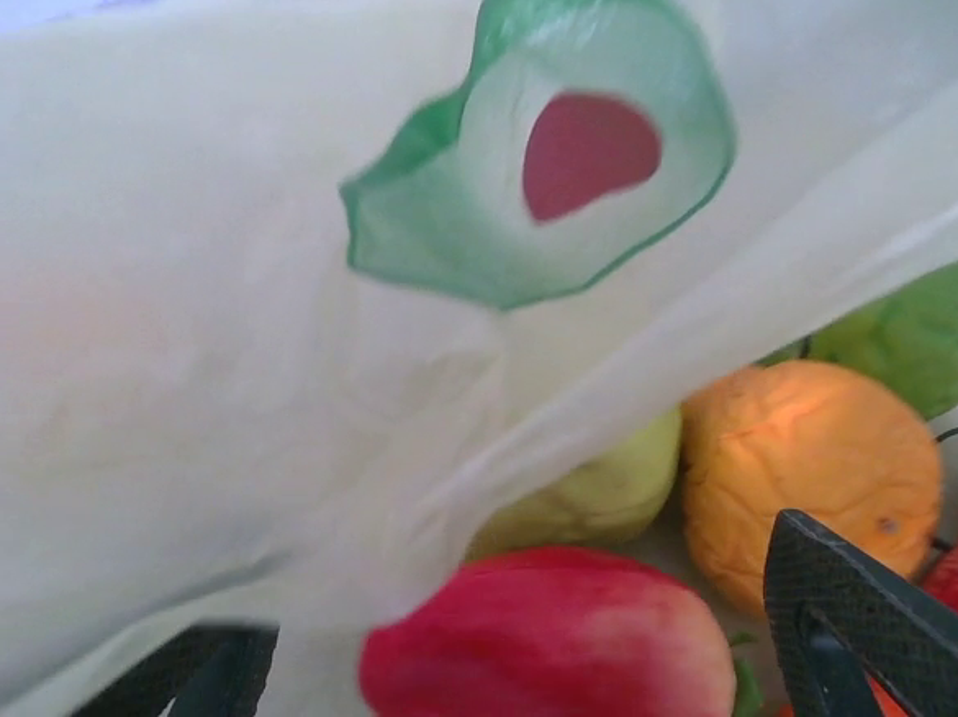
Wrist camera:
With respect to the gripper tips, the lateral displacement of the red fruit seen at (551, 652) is 0.2 inches right.
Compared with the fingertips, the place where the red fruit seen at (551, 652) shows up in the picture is lower.
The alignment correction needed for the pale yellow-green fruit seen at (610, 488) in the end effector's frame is 0.8 inches right and 1.1 inches down.
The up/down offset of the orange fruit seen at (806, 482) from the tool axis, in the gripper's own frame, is 0.9 inches down.
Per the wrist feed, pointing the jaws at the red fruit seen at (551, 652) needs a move down.
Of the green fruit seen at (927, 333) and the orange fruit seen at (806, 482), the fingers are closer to the orange fruit.
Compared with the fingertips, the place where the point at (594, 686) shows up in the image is lower.
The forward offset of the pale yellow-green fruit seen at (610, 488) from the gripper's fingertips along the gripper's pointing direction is 1.8 inches.
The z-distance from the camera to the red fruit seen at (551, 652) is 4.8 inches.
